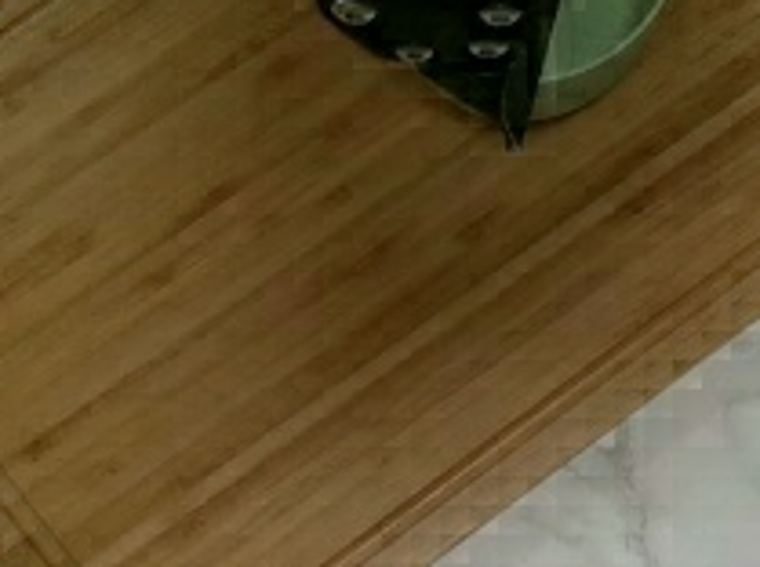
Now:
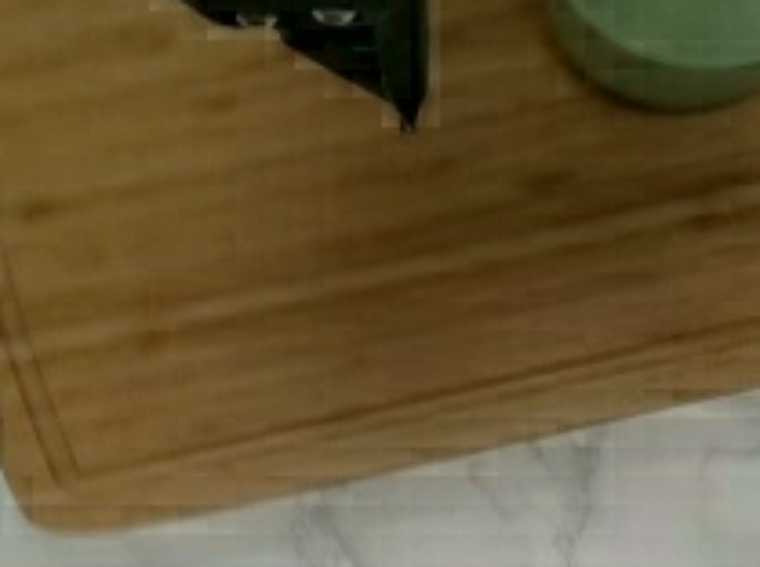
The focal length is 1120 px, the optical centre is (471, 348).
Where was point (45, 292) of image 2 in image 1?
[77, 520]
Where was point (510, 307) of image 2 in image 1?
[497, 353]
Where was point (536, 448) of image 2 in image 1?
[573, 469]
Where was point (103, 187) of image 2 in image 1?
[88, 403]
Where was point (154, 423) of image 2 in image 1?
out of view
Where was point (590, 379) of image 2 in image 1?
[595, 387]
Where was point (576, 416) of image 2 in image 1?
[596, 425]
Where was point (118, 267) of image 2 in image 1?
[133, 469]
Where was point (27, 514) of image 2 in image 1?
out of view
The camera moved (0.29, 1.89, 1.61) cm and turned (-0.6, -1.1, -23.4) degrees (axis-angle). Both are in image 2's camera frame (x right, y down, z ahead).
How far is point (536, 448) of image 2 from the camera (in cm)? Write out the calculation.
In image 1: (573, 469)
Lens distortion: small
Without the rotation = (573, 469) rotated by (0.6, 1.1, 23.4) degrees = (540, 493)
Shift in y = 493 − 448 = 45 px
Pixels from centre = 493 − 348 = 145 px
Depth = (focal length × move down − pixels from centre × move ahead) ÷ shift = (1120 × 1.89 − 145 × 1.61) ÷ 45 = (2116.8 − 233.45) ÷ 45 = 1883.35 ÷ 45 = 41.9 cm
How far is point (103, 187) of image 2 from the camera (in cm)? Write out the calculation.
In image 1: (88, 403)
Lens distortion: small
Without the rotation = (88, 403) rotated by (0.6, 1.1, 23.4) degrees = (123, 240)
Shift in y = 240 − 187 = 53 px
Pixels from centre = 240 − 348 = -108 px
Depth = (focal length × move down − pixels from centre × move ahead) ÷ shift = (1120 × 1.89 − (-108) × 1.61) ÷ 53 = (2116.8 − (-173.88)) ÷ 53 = 2290.68 ÷ 53 = 43.2 cm
